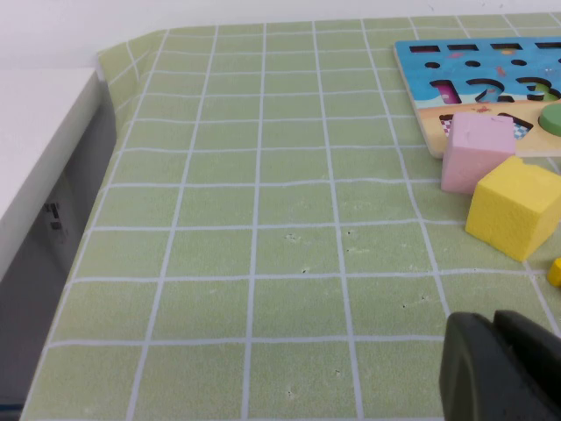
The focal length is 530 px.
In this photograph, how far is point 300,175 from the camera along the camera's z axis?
0.360m

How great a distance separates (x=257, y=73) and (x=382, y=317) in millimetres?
289

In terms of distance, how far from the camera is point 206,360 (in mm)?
248

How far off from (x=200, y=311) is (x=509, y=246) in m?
0.169

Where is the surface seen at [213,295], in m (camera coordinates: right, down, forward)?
(-0.036, 0.042, 0.279)

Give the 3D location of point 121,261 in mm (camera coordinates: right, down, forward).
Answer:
(-90, 26, 300)

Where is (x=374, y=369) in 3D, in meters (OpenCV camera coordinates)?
(0.042, 0.070, 0.243)

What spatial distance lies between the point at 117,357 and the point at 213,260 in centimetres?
7.4

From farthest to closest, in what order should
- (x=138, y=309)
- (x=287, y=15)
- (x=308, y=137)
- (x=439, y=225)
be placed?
(x=287, y=15) → (x=308, y=137) → (x=439, y=225) → (x=138, y=309)

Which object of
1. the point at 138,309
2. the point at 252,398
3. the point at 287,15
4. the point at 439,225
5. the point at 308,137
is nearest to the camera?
the point at 252,398

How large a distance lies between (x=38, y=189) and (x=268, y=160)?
202mm

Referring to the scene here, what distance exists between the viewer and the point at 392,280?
11.20 inches

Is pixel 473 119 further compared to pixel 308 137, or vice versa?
pixel 308 137

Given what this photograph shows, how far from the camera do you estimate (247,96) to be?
0.449m

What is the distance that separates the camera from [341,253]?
30.1 cm

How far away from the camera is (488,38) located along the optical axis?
517mm

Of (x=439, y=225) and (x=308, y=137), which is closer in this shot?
(x=439, y=225)

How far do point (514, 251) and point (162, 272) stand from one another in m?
0.192

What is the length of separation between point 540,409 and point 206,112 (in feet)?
1.259

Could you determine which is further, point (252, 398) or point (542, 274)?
point (542, 274)

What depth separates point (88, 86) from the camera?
556 millimetres

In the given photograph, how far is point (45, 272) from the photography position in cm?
64.9

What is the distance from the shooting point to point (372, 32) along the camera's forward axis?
1.769 feet
